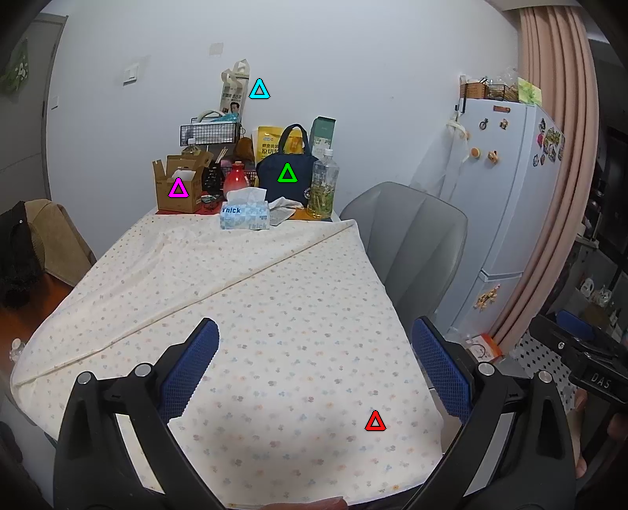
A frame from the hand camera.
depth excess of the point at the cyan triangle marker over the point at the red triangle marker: 655 mm
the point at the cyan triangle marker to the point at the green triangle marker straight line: 515 mm
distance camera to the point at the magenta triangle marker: 666 mm
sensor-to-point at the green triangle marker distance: 798 mm
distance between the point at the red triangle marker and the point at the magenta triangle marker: 784 mm
